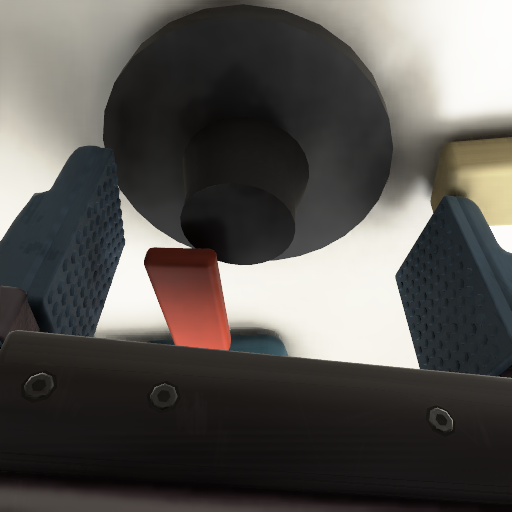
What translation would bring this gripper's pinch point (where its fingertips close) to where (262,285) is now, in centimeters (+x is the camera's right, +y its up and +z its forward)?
(-0.3, -2.5, 6.0)

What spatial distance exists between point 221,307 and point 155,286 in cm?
2.1

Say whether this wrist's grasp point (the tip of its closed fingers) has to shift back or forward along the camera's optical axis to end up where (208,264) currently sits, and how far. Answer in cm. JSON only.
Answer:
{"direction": "back", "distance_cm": 1.9}

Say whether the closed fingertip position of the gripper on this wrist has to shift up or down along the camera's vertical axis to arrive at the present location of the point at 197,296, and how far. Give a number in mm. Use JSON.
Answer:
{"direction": "down", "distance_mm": 23}

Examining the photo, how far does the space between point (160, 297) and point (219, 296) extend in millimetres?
18

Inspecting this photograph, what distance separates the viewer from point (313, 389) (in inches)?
2.57

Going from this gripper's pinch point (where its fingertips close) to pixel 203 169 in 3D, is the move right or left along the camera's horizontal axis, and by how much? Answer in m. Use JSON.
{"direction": "left", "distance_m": 0.020}

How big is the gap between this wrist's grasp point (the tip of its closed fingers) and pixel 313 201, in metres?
0.02

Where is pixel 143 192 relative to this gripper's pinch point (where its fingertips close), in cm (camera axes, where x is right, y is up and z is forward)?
(-4.4, 1.1, 1.0)

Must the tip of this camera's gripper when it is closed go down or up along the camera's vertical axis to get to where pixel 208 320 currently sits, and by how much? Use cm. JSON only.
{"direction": "down", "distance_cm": 3.2}

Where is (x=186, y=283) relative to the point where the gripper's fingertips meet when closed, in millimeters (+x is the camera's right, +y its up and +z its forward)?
(-25, -19, -13)

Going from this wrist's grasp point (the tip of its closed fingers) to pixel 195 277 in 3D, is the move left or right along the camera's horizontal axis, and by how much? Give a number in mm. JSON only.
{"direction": "left", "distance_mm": 22}

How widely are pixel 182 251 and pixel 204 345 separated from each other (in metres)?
0.04

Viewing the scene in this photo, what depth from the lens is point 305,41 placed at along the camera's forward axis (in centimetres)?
10.1

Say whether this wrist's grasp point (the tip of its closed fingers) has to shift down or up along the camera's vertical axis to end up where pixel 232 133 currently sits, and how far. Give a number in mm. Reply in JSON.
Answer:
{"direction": "up", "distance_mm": 22}

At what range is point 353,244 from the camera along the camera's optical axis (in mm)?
165

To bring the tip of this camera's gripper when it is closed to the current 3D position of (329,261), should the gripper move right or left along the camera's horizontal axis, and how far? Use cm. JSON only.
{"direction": "right", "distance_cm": 2.6}

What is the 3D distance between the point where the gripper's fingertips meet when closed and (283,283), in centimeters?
6.3

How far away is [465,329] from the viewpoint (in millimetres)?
104

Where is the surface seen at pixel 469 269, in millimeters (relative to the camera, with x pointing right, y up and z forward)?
(54, -3, 104)
